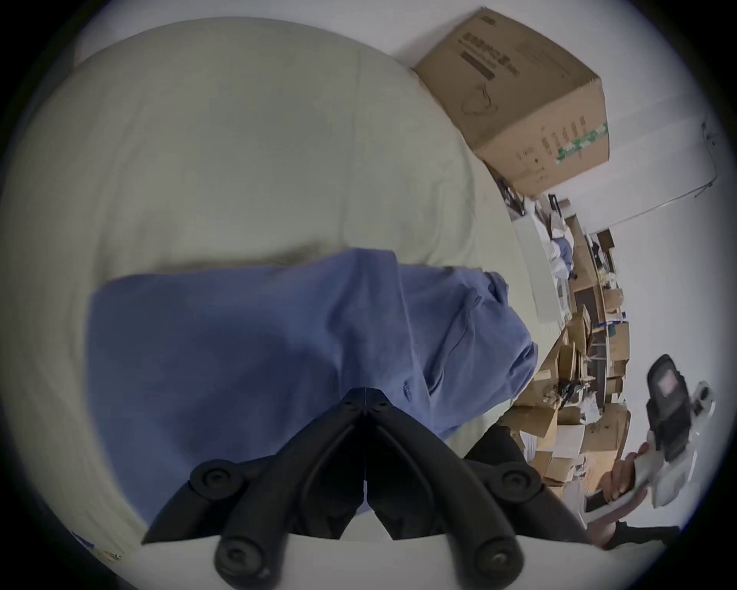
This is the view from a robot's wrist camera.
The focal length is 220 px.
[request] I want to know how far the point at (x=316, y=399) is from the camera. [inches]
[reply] The point at (x=316, y=399) sits about 4.9 inches away.
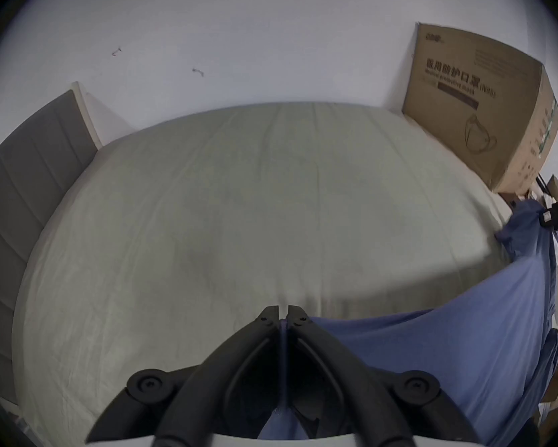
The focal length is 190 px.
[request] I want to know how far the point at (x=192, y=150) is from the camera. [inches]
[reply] The point at (x=192, y=150) sits about 16.4 inches away.
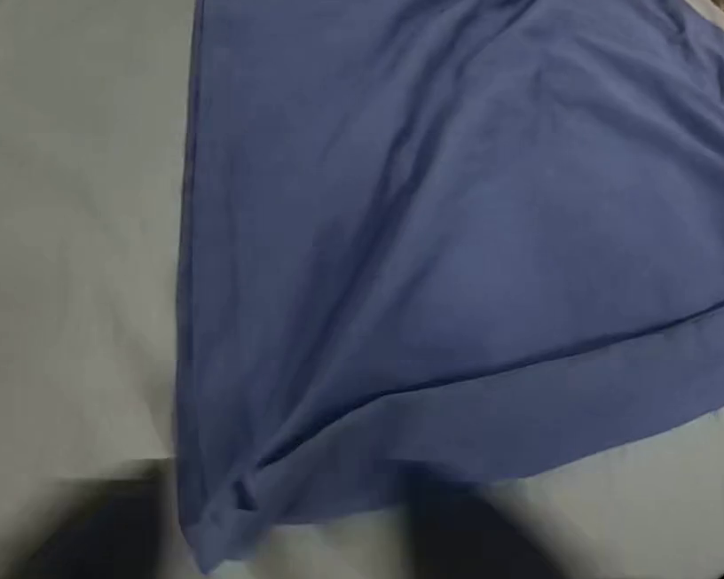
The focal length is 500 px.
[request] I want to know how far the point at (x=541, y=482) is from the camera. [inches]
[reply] The point at (x=541, y=482) sits about 8.0 inches away.
